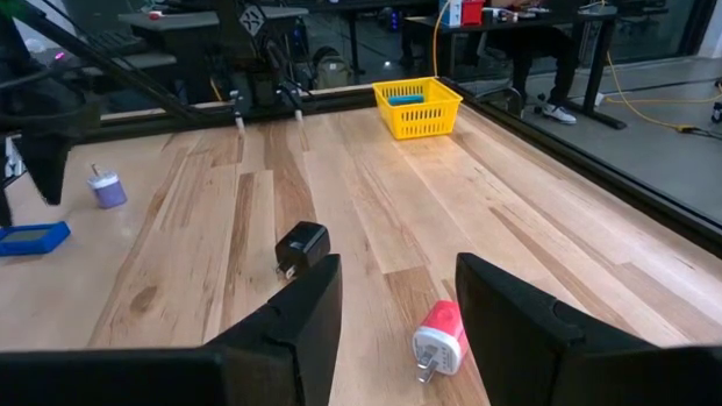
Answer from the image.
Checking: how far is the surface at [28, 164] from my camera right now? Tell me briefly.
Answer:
Estimated at 389 millimeters.
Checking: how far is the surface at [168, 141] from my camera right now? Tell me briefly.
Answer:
Estimated at 680 millimeters.
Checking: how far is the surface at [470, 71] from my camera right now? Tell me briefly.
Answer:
Estimated at 3413 millimeters.
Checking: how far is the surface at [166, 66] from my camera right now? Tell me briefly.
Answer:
Estimated at 1113 millimeters.
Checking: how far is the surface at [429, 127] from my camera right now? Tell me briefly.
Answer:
Estimated at 598 millimeters.
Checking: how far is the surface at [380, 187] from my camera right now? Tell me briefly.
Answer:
Estimated at 464 millimeters.
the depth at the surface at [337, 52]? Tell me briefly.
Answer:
About 4024 millimeters from the camera.
